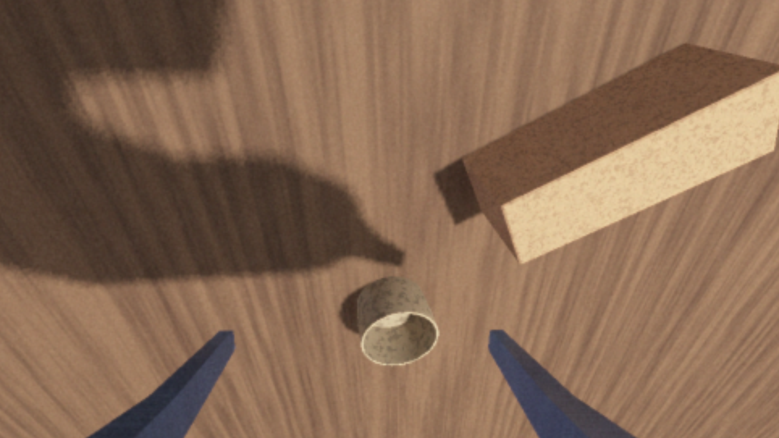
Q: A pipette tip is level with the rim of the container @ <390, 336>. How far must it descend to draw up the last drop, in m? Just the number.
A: 0.029
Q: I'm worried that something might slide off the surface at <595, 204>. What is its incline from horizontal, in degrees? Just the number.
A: 0
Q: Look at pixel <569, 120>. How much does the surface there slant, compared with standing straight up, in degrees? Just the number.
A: 0
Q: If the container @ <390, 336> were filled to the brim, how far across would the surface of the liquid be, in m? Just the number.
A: 0.043
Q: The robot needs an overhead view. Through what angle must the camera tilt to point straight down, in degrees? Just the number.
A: 33
